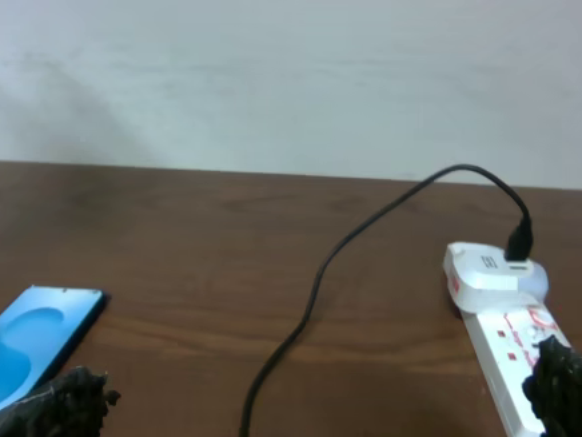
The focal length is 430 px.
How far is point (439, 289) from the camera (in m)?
0.405
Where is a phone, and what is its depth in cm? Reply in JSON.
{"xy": [14, 358], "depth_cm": 30.8}
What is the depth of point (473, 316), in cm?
34.2
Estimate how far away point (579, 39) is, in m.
0.508
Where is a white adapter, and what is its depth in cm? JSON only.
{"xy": [497, 287], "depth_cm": 33.3}
